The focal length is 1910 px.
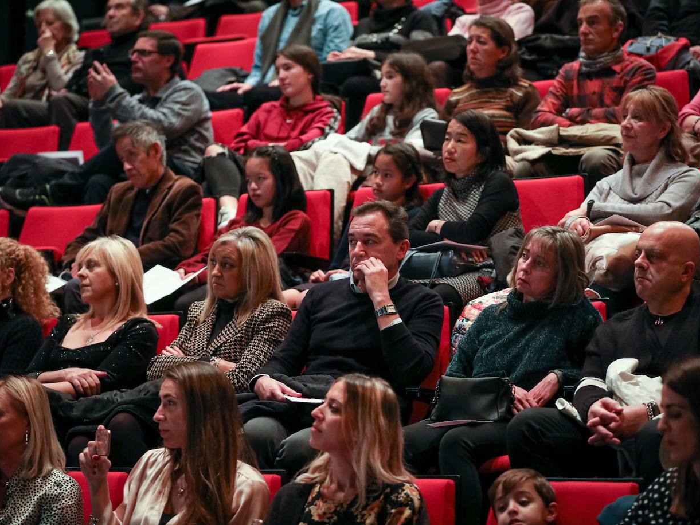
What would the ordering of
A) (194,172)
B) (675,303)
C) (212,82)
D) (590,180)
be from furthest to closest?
(212,82), (194,172), (590,180), (675,303)

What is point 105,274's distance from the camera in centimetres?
708

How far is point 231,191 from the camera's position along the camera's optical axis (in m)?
9.86

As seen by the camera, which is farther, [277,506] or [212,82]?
[212,82]

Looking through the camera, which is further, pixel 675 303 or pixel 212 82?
pixel 212 82

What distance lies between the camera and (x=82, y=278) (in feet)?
23.2

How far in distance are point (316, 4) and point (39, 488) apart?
7307 millimetres

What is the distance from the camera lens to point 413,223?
26.1ft

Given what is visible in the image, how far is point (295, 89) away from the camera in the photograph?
10.2 meters

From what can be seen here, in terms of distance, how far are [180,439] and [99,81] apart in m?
5.51

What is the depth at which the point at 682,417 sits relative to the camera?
3.92 m

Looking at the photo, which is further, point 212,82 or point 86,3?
point 86,3

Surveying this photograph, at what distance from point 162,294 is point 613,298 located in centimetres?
234

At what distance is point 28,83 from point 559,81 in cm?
514

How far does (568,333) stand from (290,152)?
14.9ft

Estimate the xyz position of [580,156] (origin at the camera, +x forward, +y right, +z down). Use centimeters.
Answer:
(847, 102, -47)

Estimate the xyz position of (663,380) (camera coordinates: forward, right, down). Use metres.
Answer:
(4.12, 0.68, 0.25)

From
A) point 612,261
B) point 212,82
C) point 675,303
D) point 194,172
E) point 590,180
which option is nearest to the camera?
point 675,303

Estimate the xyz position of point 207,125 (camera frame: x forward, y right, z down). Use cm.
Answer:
(1061, -79, -76)

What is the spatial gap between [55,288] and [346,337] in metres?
2.70

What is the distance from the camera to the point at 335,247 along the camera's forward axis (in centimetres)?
873

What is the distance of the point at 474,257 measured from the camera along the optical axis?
7240mm

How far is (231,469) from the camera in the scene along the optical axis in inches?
196
